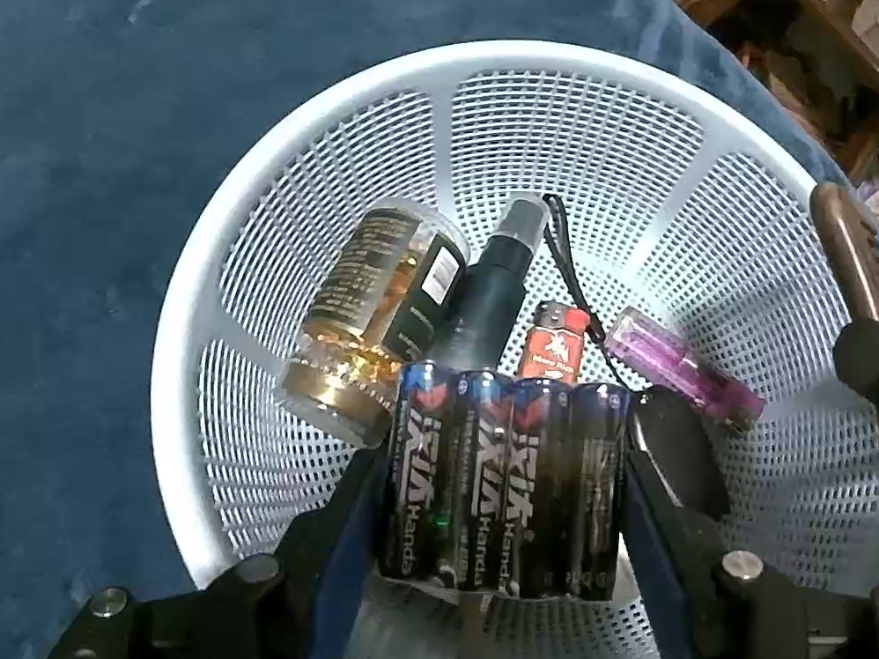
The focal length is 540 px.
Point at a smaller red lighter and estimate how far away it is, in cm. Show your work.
Location: (554, 344)
Edges: (526, 337), (584, 350)
Size in pixels = √((584 - 526)² + (350 - 337)²) = 59 px
Physical size ≈ 2.4 cm
Depth = focal length × physical size / size in pixels = 540 × 2.4 / 59 = 22.0 cm
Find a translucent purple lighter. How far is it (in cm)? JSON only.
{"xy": [686, 371], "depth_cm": 22.5}
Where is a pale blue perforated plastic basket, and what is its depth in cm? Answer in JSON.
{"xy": [598, 111], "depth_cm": 21.9}
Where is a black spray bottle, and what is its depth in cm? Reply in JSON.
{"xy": [492, 305], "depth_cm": 20.9}
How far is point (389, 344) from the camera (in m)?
0.18
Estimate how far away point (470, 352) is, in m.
0.20
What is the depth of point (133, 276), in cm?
20.5
